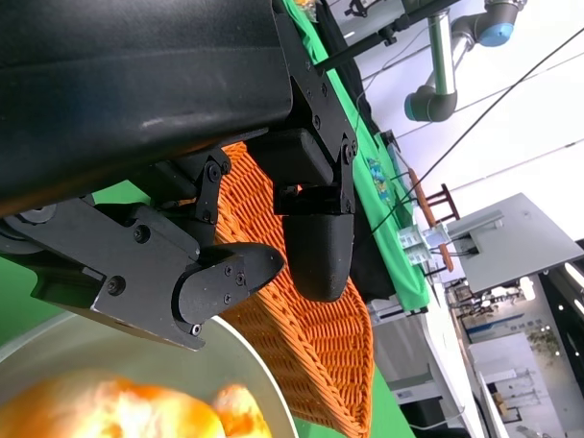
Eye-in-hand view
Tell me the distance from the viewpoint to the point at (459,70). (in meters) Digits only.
1.70
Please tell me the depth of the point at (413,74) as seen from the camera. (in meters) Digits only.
1.72
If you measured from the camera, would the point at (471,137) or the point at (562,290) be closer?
point at (471,137)
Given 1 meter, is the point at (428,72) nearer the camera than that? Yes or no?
no
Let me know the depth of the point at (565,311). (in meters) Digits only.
4.54
